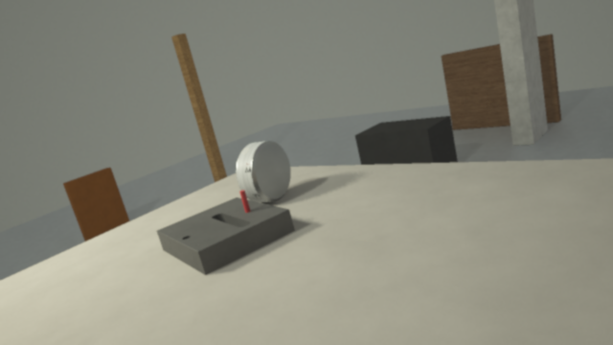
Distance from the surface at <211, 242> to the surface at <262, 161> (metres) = 0.18
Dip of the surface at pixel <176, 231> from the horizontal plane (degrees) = 0
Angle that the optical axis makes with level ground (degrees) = 14
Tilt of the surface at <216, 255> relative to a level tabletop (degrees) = 90
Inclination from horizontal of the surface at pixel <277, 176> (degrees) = 90
